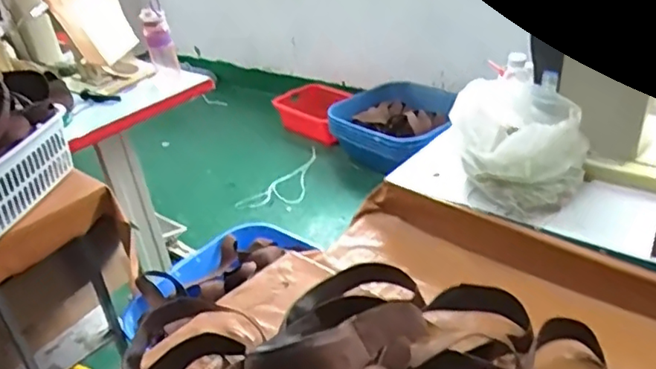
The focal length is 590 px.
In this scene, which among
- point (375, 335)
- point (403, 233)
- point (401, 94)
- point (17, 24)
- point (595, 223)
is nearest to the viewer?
point (375, 335)

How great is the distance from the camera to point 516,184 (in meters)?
1.001

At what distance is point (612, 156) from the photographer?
103.6 cm

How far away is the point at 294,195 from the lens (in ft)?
7.998

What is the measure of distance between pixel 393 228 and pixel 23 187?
0.758m

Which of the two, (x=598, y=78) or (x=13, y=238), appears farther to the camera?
(x=13, y=238)

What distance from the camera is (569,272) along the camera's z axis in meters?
0.934

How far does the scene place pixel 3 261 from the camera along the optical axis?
1217 millimetres

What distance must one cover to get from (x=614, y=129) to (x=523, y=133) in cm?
20.6

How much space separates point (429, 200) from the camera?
1.094 meters

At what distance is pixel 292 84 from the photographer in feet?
9.564

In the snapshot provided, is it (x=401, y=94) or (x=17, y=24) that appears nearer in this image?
(x=17, y=24)

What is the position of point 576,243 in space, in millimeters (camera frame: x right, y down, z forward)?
(388, 92, 929)

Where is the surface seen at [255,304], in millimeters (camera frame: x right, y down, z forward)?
(-121, 201, 994)

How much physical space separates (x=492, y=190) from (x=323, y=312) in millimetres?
393

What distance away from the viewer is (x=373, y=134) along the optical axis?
2.438 m

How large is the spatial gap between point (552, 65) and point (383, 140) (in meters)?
1.336

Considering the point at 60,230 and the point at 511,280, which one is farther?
the point at 60,230

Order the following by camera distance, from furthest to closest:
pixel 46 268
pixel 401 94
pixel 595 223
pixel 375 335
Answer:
pixel 401 94 → pixel 46 268 → pixel 595 223 → pixel 375 335

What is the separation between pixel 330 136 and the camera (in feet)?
8.784

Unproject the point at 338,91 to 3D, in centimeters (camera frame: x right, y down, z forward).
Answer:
(4.6, -42.2, 270.7)

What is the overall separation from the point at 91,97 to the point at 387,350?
4.100 feet

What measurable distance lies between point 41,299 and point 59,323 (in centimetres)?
10.5
